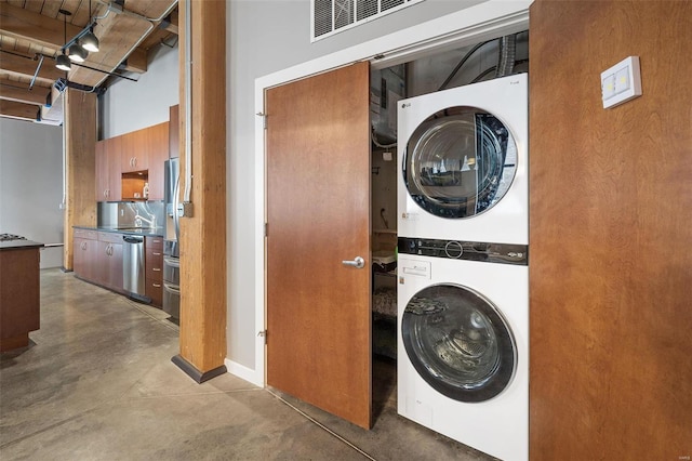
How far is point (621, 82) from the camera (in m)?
0.896
